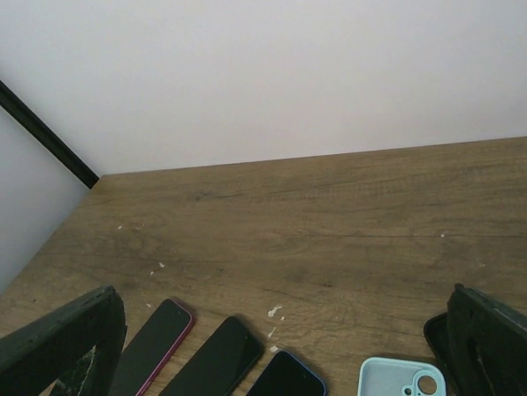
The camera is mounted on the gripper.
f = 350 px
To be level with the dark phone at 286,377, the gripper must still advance 16.7 cm.
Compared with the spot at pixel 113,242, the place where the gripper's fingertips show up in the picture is lower.
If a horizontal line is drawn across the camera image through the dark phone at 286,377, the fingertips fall above it.
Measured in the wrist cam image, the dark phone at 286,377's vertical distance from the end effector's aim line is 26.4 cm down.
